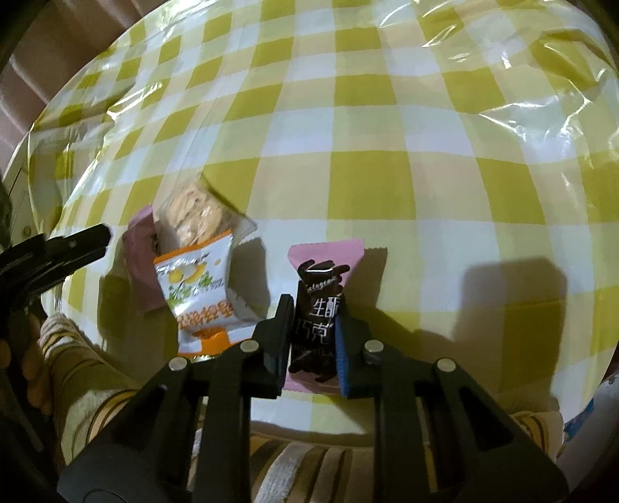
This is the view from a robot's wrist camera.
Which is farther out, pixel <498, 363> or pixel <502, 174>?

pixel <502, 174>

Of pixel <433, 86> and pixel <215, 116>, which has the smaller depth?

pixel <433, 86>

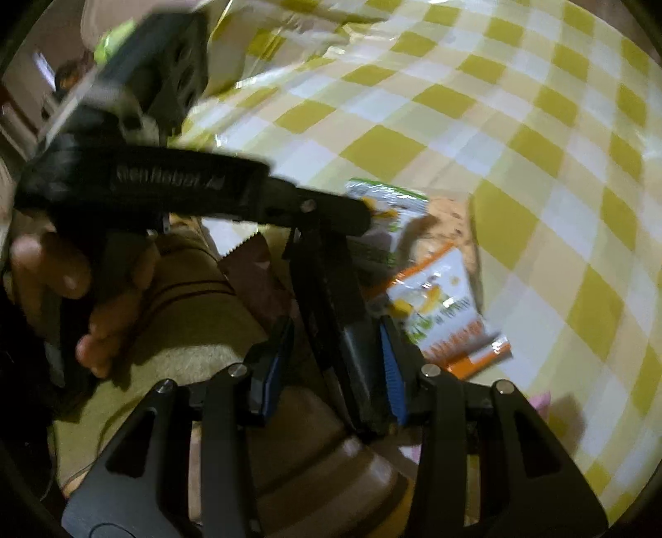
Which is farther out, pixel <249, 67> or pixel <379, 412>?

pixel <249, 67>

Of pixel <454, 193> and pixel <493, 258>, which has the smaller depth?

pixel <493, 258>

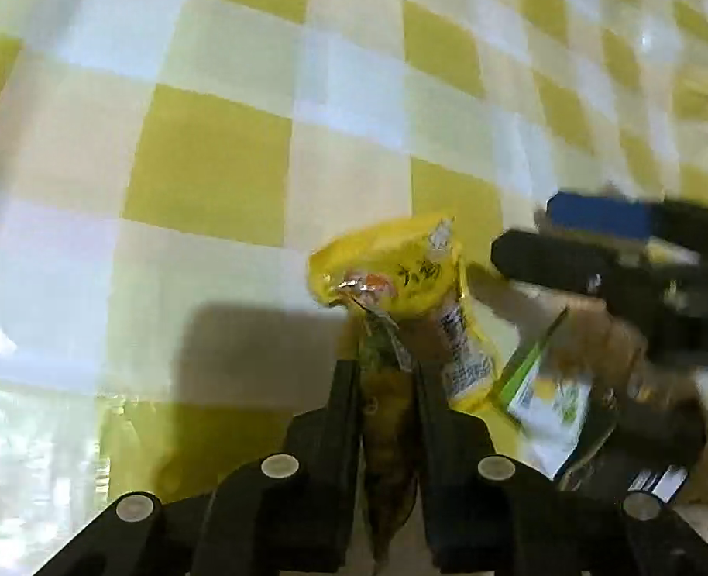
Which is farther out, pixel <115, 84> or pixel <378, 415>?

pixel <115, 84>

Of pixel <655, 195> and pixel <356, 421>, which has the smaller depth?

pixel <356, 421>

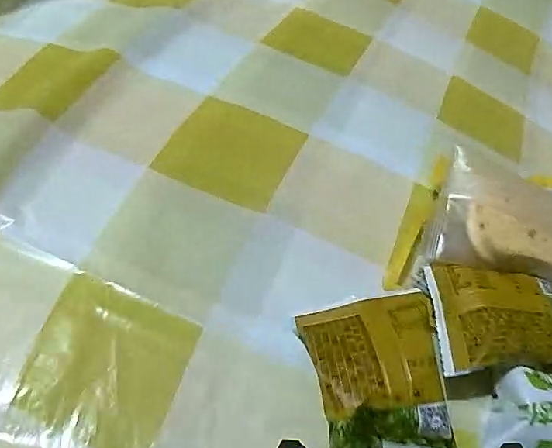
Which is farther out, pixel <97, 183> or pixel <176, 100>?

pixel <176, 100>

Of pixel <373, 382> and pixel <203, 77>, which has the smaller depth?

pixel <373, 382>

